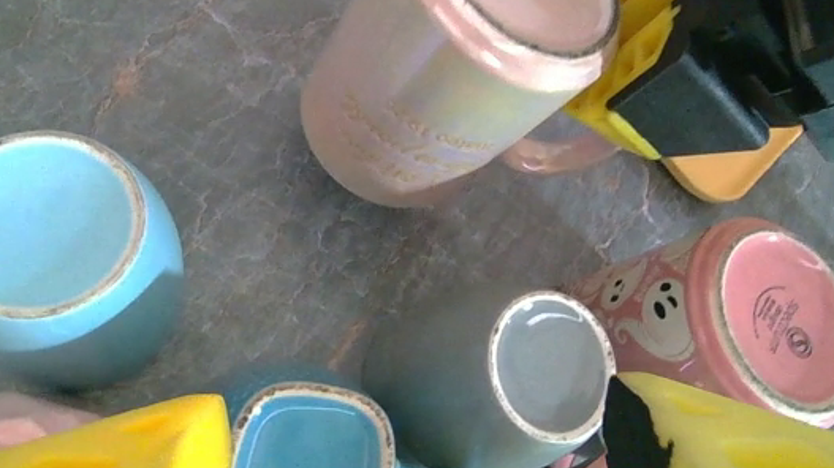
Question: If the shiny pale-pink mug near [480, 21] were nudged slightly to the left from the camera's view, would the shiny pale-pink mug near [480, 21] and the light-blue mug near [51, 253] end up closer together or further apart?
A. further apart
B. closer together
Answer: B.

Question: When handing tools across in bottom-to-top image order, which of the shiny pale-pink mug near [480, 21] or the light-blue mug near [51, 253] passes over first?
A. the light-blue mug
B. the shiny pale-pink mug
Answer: A.

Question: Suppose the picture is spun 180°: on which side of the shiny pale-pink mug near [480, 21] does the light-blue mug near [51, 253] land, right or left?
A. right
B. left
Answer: A.

